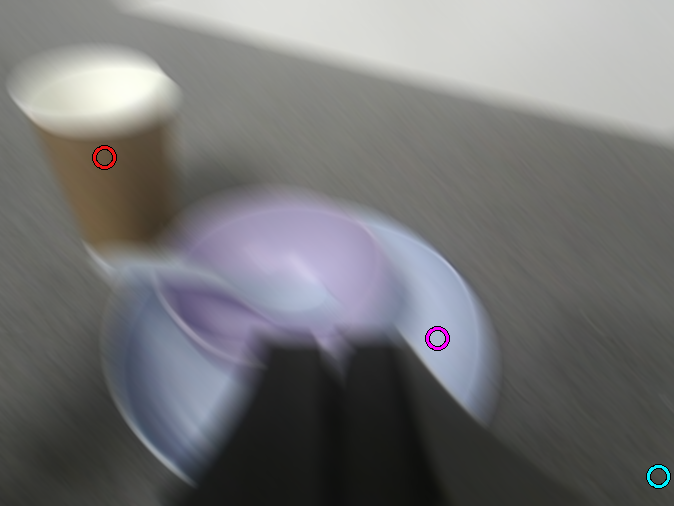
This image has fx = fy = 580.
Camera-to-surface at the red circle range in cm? 34.3cm
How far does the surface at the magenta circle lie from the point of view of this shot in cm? 37.6cm
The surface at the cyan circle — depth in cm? 33.1cm
